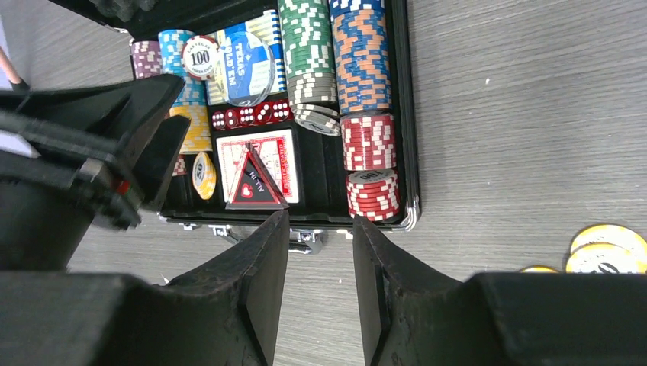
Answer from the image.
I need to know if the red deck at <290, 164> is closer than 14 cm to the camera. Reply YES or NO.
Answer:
NO
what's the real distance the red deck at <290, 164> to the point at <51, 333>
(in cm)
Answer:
Straight line: 26.2 cm.
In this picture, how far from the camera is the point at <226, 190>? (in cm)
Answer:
Somewhere near 33.3 cm.
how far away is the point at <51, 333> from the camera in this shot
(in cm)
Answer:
Approximately 3.1 cm.
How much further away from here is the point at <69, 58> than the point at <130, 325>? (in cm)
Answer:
Roughly 44.1 cm farther from the camera.
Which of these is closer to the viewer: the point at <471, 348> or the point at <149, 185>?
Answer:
It's the point at <471, 348>.
